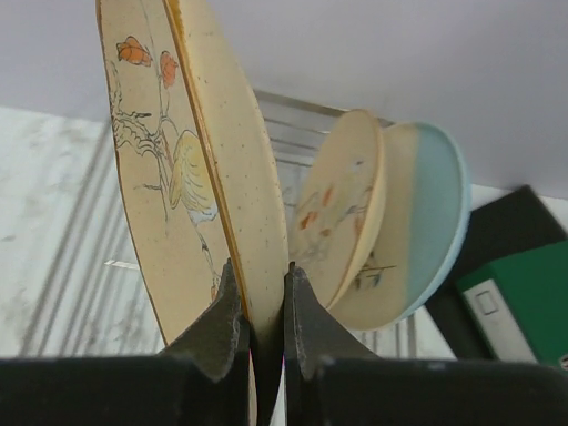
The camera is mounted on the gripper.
Question: The surface at (140, 316) or the surface at (503, 247), farther from camera?
Answer: the surface at (503, 247)

Question: Let me know the depth of the surface at (566, 225). A rough figure will do.
Answer: about 615 mm

Question: Which is at less depth: the surface at (561, 29) or the surface at (77, 93)?
Answer: the surface at (561, 29)

Question: Depth estimate for the surface at (366, 245), please. A rough figure will do.
Answer: about 325 mm

